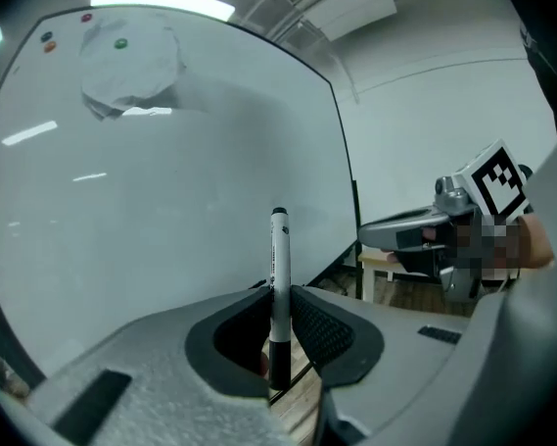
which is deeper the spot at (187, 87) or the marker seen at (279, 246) The more distant is the spot at (187, 87).
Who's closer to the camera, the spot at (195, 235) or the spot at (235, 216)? It looks like the spot at (195, 235) is nearer.
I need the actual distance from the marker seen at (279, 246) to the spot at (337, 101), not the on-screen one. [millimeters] About 1990 millimeters.
